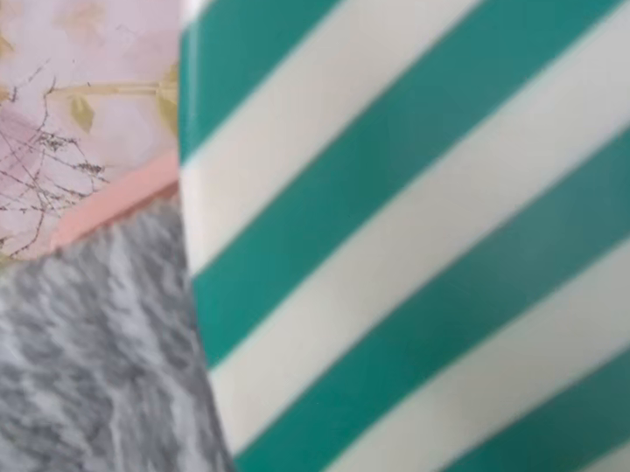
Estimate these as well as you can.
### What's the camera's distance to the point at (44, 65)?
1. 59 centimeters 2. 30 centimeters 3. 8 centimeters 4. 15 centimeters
2

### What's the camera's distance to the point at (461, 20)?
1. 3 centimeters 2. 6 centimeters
2

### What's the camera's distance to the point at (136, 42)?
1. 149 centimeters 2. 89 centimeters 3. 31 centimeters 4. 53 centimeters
3

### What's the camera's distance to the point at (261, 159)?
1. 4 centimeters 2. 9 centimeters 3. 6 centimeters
3

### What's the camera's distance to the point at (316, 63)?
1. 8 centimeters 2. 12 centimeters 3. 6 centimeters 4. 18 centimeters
3

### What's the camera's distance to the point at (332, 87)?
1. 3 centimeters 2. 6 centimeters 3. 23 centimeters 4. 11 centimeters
2

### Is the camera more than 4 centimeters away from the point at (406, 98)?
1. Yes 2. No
1

